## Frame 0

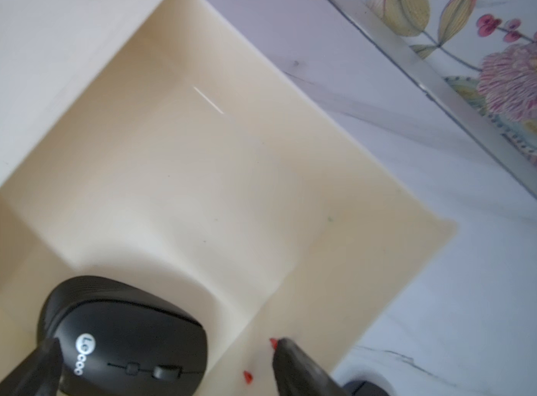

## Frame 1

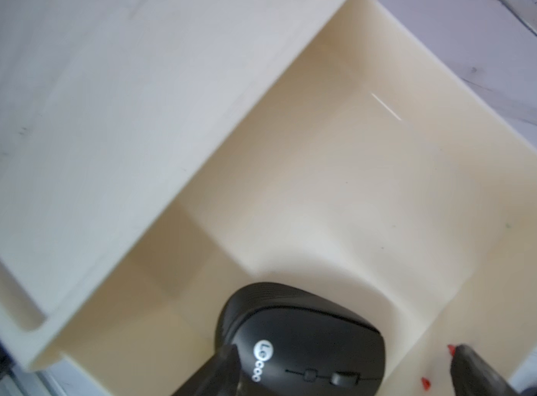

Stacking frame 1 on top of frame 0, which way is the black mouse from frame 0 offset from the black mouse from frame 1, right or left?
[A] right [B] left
B
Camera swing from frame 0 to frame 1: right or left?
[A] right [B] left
B
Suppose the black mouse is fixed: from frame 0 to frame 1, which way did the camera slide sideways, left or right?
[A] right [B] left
B
